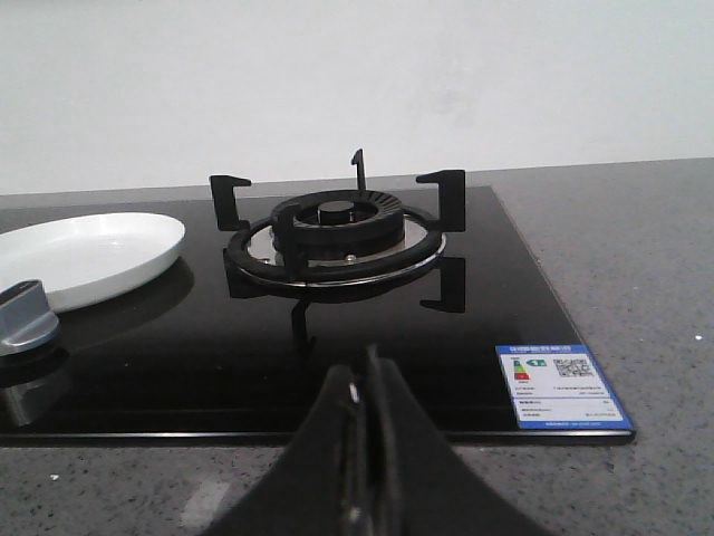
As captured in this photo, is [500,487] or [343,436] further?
[500,487]

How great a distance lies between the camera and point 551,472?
0.22 meters

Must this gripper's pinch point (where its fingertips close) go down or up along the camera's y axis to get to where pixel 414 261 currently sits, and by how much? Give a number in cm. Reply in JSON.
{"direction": "up", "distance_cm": 2.7}

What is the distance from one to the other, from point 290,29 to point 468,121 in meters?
0.24

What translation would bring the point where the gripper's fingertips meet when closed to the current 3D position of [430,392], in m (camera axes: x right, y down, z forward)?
(0.033, 0.033, 0.145)

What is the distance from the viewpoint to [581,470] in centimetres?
21.8

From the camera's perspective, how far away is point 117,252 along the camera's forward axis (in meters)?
0.47

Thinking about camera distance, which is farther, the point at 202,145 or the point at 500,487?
the point at 202,145

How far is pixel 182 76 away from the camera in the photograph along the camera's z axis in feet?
2.27

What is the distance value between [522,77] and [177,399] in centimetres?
56.2

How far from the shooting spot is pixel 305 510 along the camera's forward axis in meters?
0.07

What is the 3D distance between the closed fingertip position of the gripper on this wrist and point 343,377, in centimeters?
1.6

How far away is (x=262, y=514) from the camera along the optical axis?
6.5 centimetres

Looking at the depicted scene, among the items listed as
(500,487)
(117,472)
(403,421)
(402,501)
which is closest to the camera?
(402,501)

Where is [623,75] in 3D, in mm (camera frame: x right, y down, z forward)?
(318, -212, 654)

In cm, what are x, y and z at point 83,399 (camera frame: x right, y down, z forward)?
(-13.6, 7.3, 27.9)

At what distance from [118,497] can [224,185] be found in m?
0.29

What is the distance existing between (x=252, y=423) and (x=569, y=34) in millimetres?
592

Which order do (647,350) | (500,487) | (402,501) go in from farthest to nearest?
1. (647,350)
2. (500,487)
3. (402,501)

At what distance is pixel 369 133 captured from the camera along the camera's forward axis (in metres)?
0.70

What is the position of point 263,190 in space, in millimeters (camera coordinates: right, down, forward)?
(-112, -81, 688)

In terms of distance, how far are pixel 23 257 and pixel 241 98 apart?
331mm

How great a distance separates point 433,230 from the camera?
0.44 m

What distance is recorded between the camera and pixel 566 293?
14.19 inches

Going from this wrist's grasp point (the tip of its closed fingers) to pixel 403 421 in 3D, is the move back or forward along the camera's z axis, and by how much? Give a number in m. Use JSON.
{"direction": "back", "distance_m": 0.029}

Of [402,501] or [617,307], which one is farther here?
[617,307]

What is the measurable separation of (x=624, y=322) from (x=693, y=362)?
0.05m
